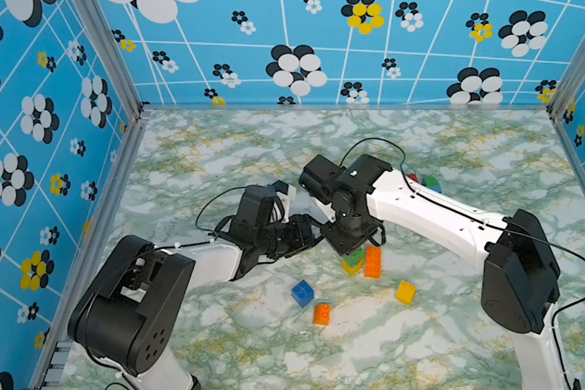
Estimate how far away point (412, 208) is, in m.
0.578
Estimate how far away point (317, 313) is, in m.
0.863
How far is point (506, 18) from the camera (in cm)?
106.0
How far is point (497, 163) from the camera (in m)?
1.108
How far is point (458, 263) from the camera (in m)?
0.940
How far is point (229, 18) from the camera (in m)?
1.061
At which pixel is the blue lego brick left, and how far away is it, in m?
(302, 293), 0.860 m
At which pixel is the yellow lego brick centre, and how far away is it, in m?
(406, 292), 0.884 m
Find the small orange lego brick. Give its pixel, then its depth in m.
(323, 313), 0.849 m
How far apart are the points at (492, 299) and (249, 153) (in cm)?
73.1
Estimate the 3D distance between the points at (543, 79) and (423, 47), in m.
0.358
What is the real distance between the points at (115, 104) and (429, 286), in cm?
91.3
